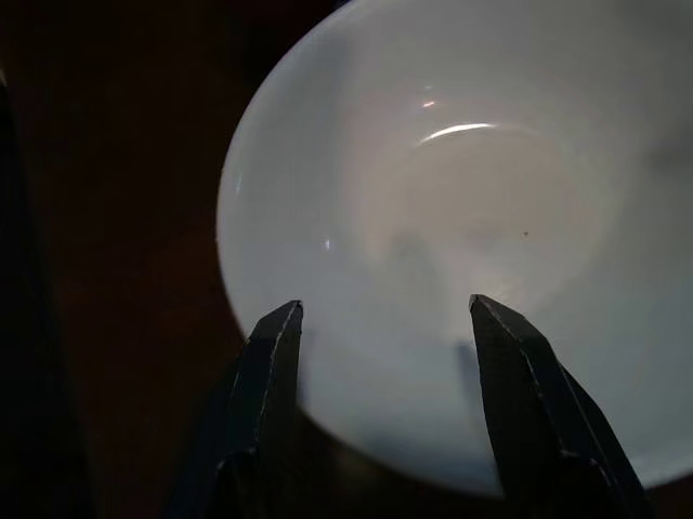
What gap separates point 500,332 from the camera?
8.9cm

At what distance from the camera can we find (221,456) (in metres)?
0.066

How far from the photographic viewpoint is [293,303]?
11.2cm

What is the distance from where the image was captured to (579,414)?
7.1 centimetres

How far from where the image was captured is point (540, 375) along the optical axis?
7.6cm

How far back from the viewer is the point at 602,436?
0.069 meters

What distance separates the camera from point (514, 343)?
84 mm

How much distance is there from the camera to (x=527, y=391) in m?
0.077

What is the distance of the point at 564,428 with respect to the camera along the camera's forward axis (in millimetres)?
69
